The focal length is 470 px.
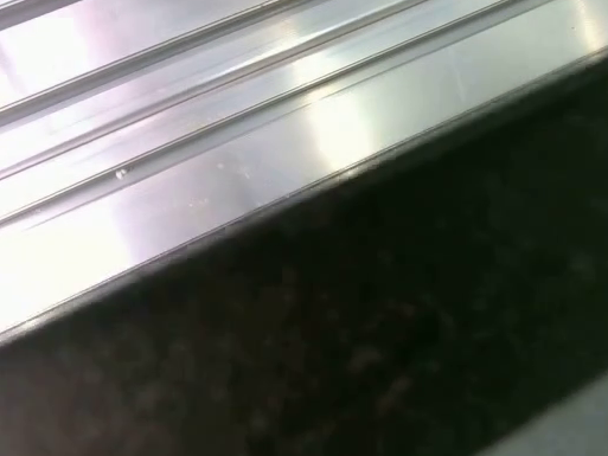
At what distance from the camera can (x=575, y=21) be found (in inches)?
8.97

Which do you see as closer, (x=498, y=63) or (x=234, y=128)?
(x=234, y=128)

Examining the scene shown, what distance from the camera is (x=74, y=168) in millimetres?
183

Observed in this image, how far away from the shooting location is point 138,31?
191mm

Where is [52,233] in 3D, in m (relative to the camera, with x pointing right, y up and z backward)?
(-0.100, -0.002, -0.180)

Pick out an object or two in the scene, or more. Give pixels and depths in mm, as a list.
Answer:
- ribbed aluminium table (199, 120): 194 mm

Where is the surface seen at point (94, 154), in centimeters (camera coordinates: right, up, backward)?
(-8.5, 3.0, -18.5)

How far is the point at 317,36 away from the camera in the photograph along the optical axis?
20.6cm

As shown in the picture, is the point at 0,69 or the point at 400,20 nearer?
the point at 0,69

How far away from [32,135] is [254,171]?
90 mm

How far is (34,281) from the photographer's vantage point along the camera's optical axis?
0.581 feet

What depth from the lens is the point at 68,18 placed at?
0.187 metres

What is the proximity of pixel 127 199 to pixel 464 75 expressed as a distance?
0.519 ft

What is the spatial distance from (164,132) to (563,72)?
180 millimetres

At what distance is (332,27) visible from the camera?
0.680 feet

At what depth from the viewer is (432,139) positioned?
0.206m

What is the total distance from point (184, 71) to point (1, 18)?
75 millimetres
